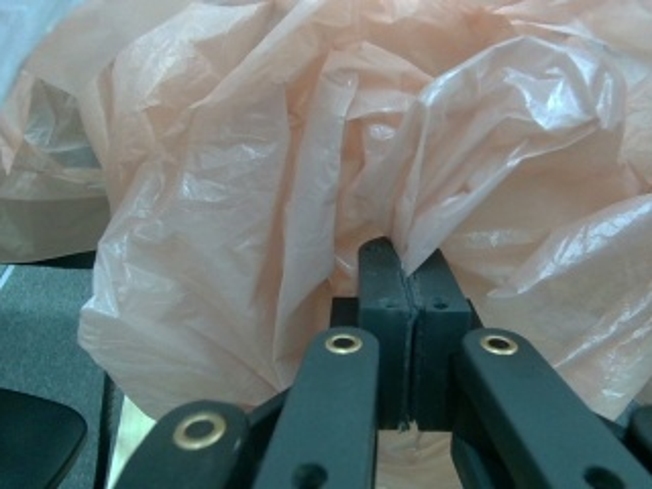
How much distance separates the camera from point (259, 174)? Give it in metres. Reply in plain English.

That's 0.122 meters.

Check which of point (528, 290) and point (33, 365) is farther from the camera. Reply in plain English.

That's point (33, 365).

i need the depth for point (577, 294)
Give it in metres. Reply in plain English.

Point (577, 294) sits about 0.113 meters away.

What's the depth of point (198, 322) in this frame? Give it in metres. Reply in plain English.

About 0.141 meters from the camera.

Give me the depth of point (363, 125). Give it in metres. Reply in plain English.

Depth: 0.110 meters.

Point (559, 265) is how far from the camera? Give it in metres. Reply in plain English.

I'd estimate 0.106 meters.

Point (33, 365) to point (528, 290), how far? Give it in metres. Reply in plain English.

Somewhere around 1.425 meters.

